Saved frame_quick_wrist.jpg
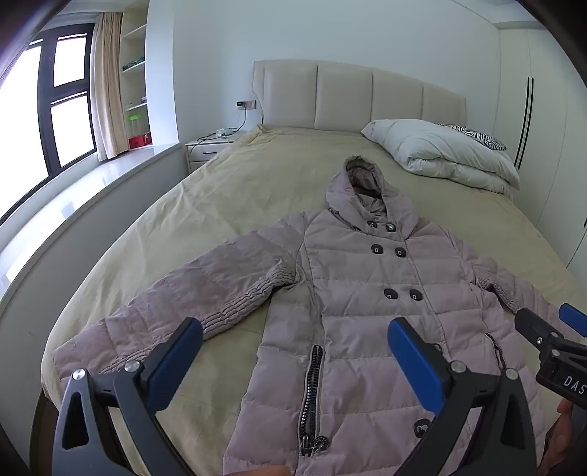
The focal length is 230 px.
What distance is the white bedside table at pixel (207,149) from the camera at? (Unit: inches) 58.5 inches
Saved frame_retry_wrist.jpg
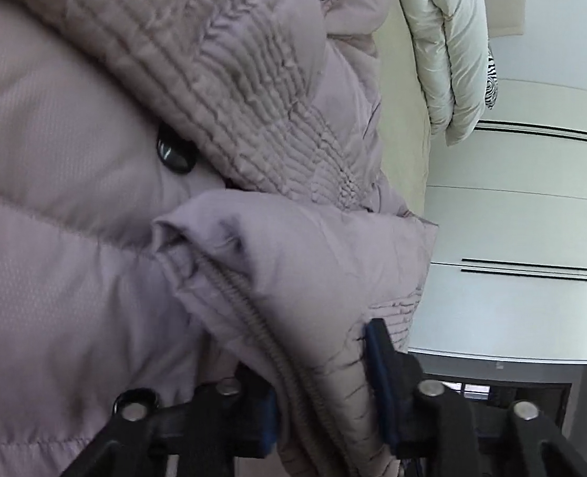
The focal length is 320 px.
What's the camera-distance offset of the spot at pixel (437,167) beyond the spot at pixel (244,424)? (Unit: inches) 63.7 inches
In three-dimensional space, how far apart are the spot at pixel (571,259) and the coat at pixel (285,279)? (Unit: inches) 71.4 inches
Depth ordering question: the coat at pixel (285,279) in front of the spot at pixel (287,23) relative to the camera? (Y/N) Y
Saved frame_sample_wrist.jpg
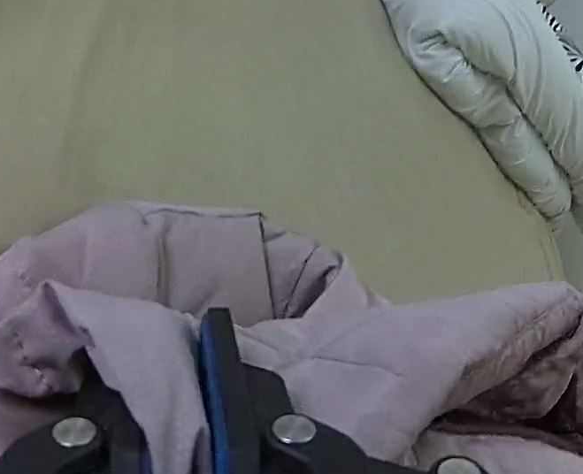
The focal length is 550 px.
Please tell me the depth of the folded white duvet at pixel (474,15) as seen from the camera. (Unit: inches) 29.0 inches
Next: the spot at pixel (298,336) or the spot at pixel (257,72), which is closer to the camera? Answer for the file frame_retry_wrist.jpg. The spot at pixel (298,336)
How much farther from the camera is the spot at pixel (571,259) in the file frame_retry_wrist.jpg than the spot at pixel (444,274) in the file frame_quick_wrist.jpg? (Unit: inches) 33.4 inches
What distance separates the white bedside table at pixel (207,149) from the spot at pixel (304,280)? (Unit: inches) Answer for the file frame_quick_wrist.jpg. 61.7 inches
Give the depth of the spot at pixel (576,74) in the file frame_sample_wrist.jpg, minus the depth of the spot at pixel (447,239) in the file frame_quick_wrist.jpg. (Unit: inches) 19.7 inches
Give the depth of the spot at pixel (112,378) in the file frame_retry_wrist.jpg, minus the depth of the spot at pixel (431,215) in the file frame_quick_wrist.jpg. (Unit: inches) -18.6 inches
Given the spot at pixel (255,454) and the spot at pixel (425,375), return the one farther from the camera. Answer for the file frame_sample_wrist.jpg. The spot at pixel (425,375)
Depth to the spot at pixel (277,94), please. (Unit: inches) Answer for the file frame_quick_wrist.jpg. 53.5 inches
